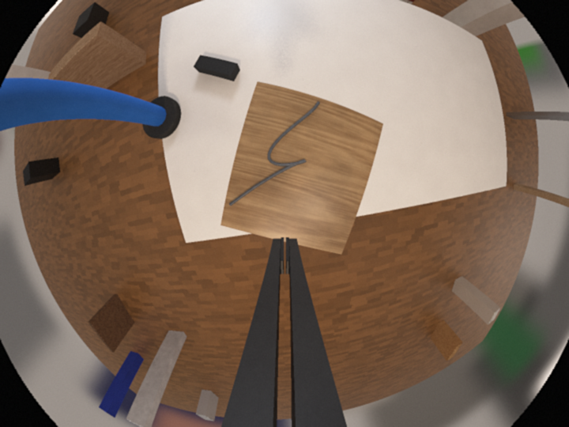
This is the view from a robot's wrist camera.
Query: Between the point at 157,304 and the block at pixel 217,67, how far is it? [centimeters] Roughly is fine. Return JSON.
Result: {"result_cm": 180}
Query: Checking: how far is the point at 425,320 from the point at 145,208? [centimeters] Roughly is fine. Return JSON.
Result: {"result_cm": 287}
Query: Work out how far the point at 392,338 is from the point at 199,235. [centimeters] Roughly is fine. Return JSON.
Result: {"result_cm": 222}
